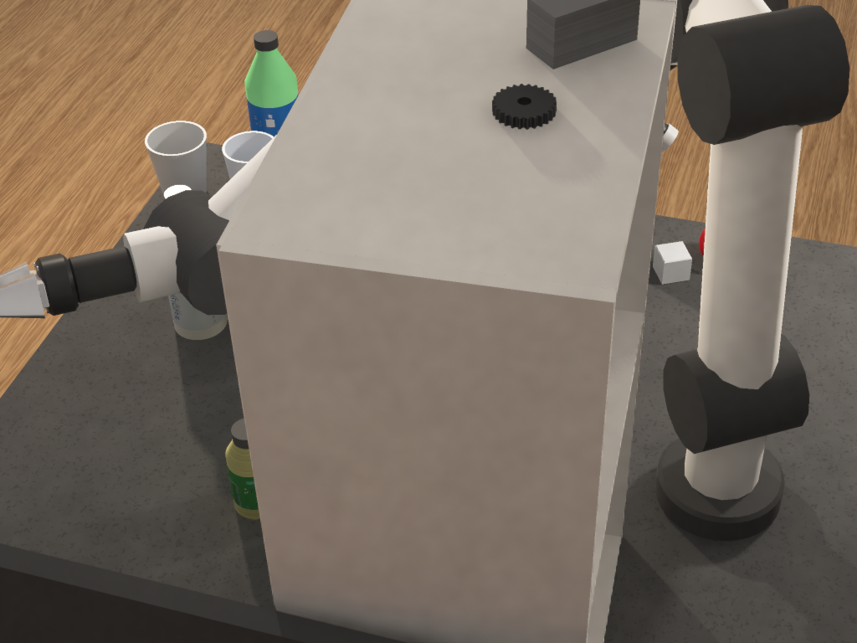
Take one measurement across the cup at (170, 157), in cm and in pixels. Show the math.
True size ≈ 6.9 cm
Edge pixels: (150, 158), (206, 156)
Size in the image = sqrt((206 - 150)^2 + (158 - 156)^2) = 56 px
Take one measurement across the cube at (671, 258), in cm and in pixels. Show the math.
True size ≈ 4.7 cm
Edge pixels: (669, 243), (675, 282)
Size in the image = sqrt((675 - 669)^2 + (282 - 243)^2) = 39 px
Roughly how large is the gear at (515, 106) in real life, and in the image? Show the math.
True size ≈ 4.0 cm
Edge pixels: (492, 106), (556, 106)
Size in the image = 556 - 492 = 64 px
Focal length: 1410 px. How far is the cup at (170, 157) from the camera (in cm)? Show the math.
Distance = focal length * true size / size in the image = 1410 * 6.9 / 56 = 173.7 cm
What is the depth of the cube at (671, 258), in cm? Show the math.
Distance = focal length * true size / size in the image = 1410 * 4.7 / 39 = 169.9 cm
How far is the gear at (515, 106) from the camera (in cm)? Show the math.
Distance = focal length * true size / size in the image = 1410 * 4.0 / 64 = 88.1 cm
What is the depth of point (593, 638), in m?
1.31
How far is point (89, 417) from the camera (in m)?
1.56
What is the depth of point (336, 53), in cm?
96.3
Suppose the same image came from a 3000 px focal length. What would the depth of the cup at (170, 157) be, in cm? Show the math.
Distance = focal length * true size / size in the image = 3000 * 6.9 / 56 = 369.6 cm
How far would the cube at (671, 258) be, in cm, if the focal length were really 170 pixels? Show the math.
Distance = focal length * true size / size in the image = 170 * 4.7 / 39 = 20.5 cm
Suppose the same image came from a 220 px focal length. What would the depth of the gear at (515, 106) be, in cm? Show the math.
Distance = focal length * true size / size in the image = 220 * 4.0 / 64 = 13.8 cm
